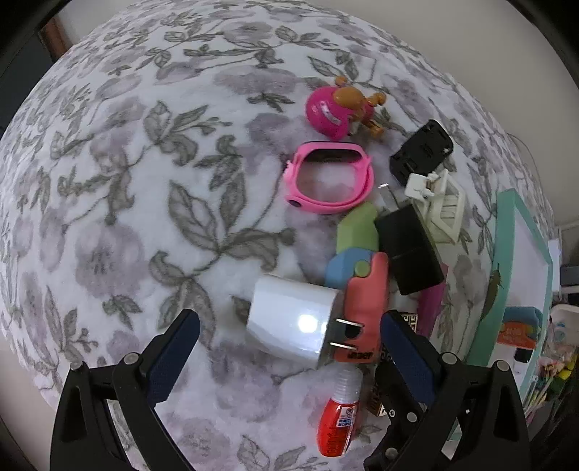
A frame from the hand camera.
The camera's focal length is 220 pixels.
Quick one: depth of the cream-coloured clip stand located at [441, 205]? about 13.1cm
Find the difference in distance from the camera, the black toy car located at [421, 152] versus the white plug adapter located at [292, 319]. about 4.1cm
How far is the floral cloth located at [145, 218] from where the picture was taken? about 12.9cm
